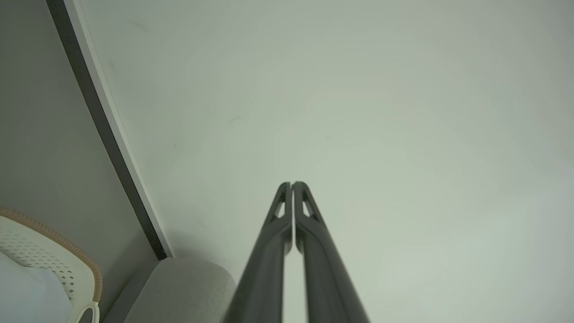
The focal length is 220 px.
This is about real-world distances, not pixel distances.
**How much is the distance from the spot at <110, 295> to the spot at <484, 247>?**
Approximately 124.2 cm.

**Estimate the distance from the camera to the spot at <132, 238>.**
That's 69.1 cm.

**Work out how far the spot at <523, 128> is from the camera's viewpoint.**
53.7 cm, roughly.

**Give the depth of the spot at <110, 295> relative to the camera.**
Its depth is about 59.3 cm.

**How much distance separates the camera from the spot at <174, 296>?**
Close to 58.0 cm.

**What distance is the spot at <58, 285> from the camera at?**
Somewhere near 37.7 cm.

